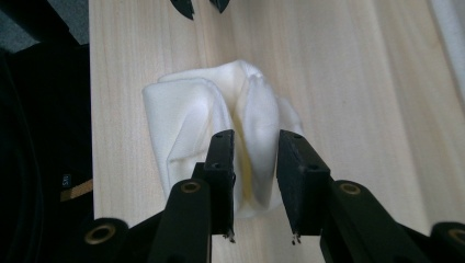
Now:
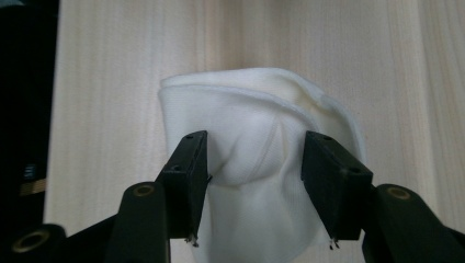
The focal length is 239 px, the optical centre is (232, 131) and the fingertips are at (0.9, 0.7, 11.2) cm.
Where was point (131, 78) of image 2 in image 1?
[150, 81]
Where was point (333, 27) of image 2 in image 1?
[306, 21]
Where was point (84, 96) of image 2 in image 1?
[115, 99]
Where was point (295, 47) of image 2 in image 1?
[277, 39]
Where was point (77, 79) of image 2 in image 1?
[108, 86]
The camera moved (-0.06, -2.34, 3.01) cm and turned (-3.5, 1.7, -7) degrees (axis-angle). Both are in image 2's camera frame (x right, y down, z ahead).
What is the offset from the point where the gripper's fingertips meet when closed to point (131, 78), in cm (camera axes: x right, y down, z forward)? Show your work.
In image 1: (150, 81)
Lens distortion: small
Without the rotation = (150, 81) rotated by (3.5, -1.7, 7) degrees = (148, 55)
Parallax in y = 55 - 78 = -23 px
Pixels from centre = 55 - 131 = -76 px
Depth = (focal length * move down - pixels from centre * move ahead) / parallax = (239 * (-2.34) - (-76) * 3.01) / (-23) = (-559.26 - (-228.76)) / (-23) = -330.5 / (-23) = 14.4 cm
Right of the camera = (x - centre x) * depth / focal length = (131 - 232) * 14.4 / 239 = -6.1 cm
Down from the camera = (y - centre y) * depth / focal length = (78 - 131) * 14.4 / 239 = -3.2 cm
Offset = (right, down, depth) - fingertips = (-6.1, -3.2, 14.4) - (0.9, 0.7, 11.2) = (-7.0, -3.9, 3.2) cm
Between the fingers? no
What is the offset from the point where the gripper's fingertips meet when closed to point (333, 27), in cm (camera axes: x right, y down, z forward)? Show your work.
In image 1: (306, 21)
Lens distortion: small
Without the rotation = (306, 21) rotated by (3.5, -1.7, 7) degrees = (314, 14)
Parallax in x = 314 - 333 = -19 px
Pixels from centre = 314 - 232 = 82 px
Depth = (focal length * move right - pixels from centre * move ahead) / parallax = (239 * (-0.06) - 82 * 3.01) / (-19) = (-14.34 - 246.82) / (-19) = -261.16 / (-19) = 13.7 cm
Right of the camera = (x - centre x) * depth / focal length = (333 - 232) * 13.7 / 239 = 5.8 cm
Down from the camera = (y - centre y) * depth / focal length = (27 - 131) * 13.7 / 239 = -6.0 cm
Offset = (right, down, depth) - fingertips = (5.8, -6.0, 13.7) - (0.9, 0.7, 11.2) = (4.9, -6.7, 2.5) cm
Between the fingers? no
